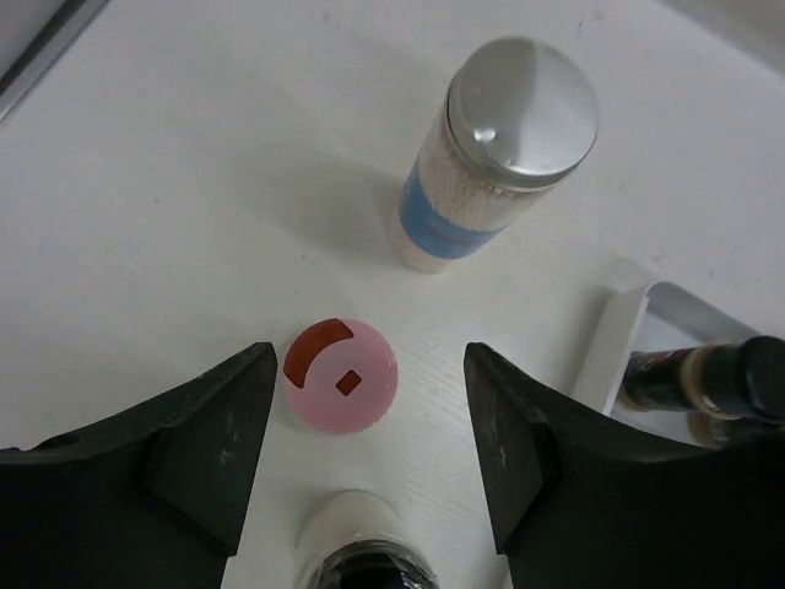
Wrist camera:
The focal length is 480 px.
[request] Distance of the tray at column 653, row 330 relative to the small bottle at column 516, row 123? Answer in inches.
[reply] 9.0 in
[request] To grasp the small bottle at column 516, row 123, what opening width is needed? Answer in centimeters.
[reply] 5.3 cm
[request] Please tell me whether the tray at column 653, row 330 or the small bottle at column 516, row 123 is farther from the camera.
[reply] The tray
